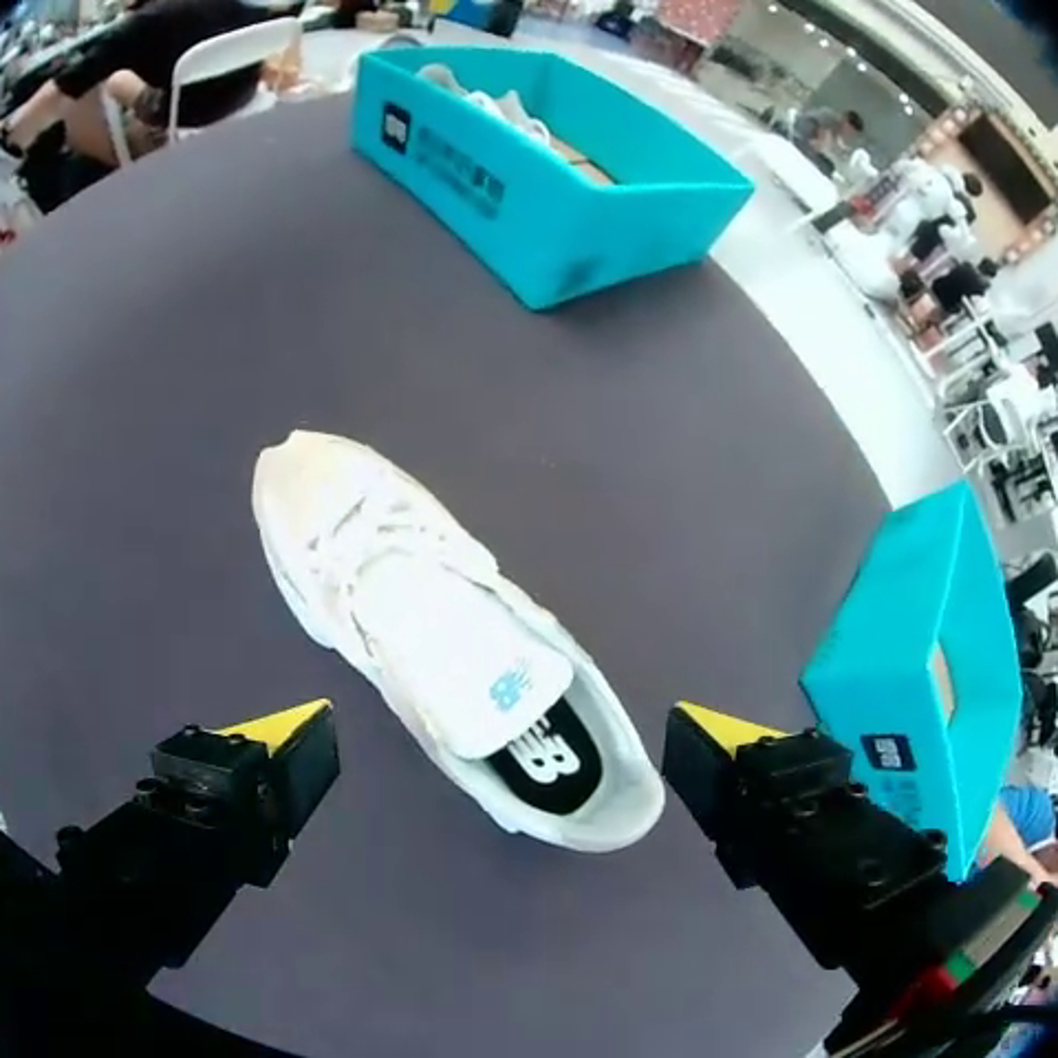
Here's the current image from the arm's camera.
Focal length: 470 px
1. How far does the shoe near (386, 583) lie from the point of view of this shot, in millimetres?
196 millimetres.
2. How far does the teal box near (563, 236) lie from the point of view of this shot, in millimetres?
298 millimetres.
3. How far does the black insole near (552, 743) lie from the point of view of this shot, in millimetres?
222 millimetres.
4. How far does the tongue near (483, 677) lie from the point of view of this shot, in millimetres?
185 millimetres.
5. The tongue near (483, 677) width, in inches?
2.1 inches.
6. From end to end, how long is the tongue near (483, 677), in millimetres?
97 millimetres.
